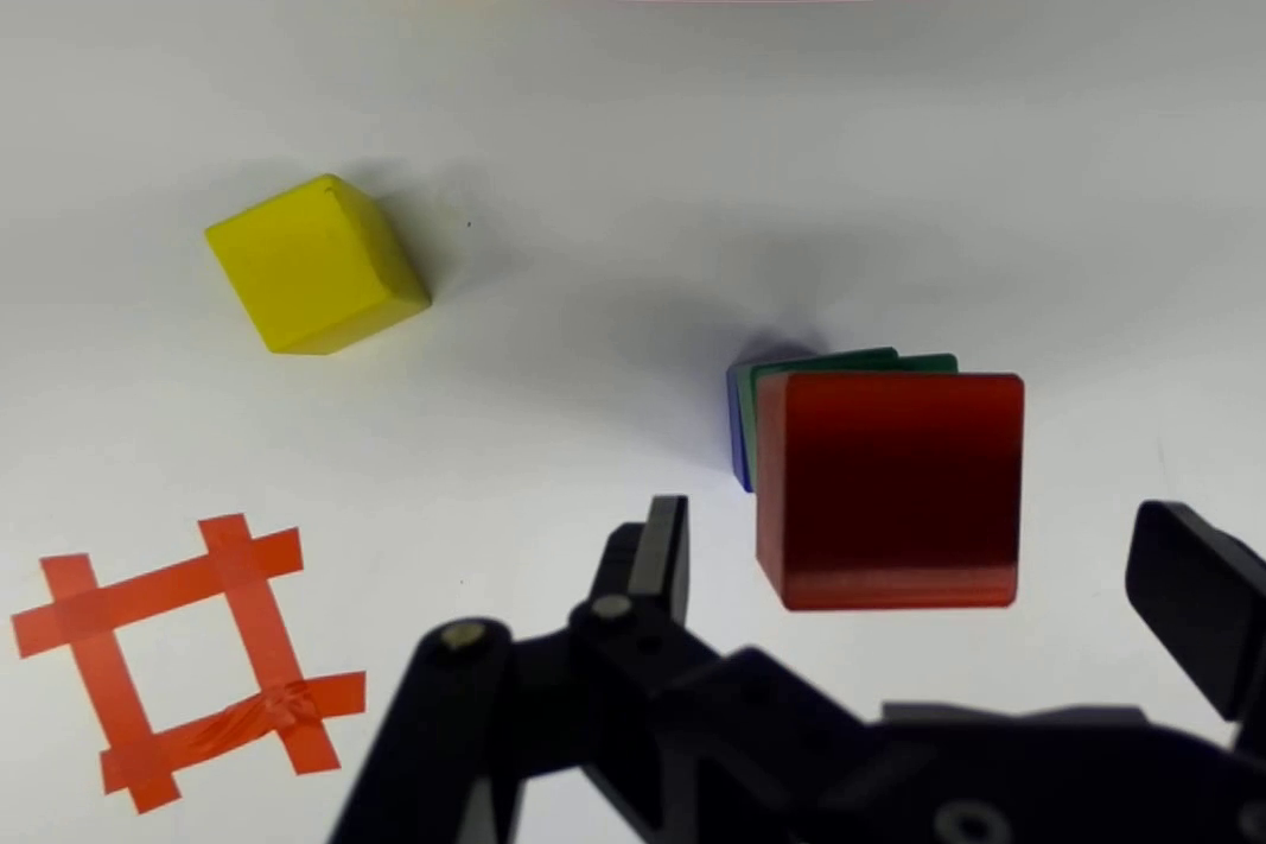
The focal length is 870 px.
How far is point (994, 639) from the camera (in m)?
0.397
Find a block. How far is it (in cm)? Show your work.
Pixel: (309, 251)
Endpoints: (243, 305), (391, 231)
Size in pixels = sqrt((391 - 243)**2 + (305 - 231)**2) = 165 px
Actual size ~ 5.9 cm
Distance = focal length * actual size / size in pixels = 870 * 5.9 / 165 = 31.1 cm
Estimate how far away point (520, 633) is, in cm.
37.2
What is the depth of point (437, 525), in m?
0.365
